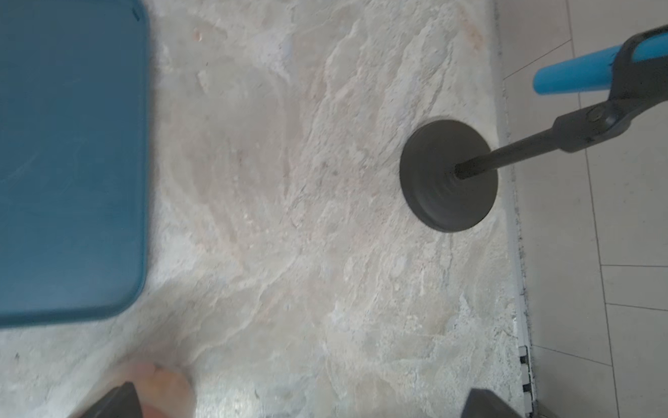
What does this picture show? It shows a pale stone-patterned surface with a blue tray-like object on the left and a dark round disc on a rod on the right.
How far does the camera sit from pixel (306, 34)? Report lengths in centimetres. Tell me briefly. Roughly 35.2 cm from the viewpoint.
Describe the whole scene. A pale, marble-patterned surface fills most of the view, with part of a blue tray-like object at the left. At the right, a dark round disc is joined to a dark rod, with a bright blue tube-like piece nearby. A blurry orange-pink object is at the lower left, and light panels or tiles with thin dark lines run along the right side.
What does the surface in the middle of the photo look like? Pale, stone-like and veined
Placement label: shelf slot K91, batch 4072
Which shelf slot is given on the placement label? K91
